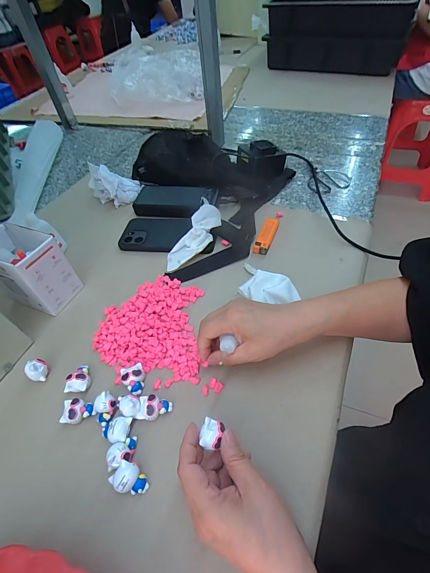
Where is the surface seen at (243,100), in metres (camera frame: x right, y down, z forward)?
(0.091, -0.578, 0.952)

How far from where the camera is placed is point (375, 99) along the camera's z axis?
101.6cm

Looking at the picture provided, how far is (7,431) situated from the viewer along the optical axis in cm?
36.2

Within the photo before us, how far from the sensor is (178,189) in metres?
0.59

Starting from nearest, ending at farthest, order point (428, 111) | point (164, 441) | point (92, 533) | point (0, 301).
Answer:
1. point (92, 533)
2. point (164, 441)
3. point (0, 301)
4. point (428, 111)

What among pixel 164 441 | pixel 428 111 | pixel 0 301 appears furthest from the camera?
pixel 428 111

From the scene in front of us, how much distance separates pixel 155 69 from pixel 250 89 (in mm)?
324

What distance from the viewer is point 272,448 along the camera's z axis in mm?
288

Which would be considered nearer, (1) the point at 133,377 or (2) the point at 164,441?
(2) the point at 164,441

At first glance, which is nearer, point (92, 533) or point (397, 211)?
point (92, 533)

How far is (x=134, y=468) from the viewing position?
271 millimetres

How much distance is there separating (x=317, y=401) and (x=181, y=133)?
597 millimetres

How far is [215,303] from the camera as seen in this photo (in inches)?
16.48

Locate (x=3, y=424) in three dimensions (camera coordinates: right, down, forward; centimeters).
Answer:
(-26.4, 17.4, 36.9)

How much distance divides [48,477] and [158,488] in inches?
4.63

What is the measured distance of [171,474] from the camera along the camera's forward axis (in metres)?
0.28

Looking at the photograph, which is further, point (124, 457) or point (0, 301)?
point (0, 301)

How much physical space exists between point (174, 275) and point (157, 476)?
27.1cm

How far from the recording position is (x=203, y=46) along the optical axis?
624 millimetres

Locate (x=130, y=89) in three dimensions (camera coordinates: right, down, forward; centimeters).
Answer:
(-25.0, -58.4, 92.3)

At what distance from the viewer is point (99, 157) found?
77.0cm

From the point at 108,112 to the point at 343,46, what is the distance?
0.81 metres

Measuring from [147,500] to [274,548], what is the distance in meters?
0.13
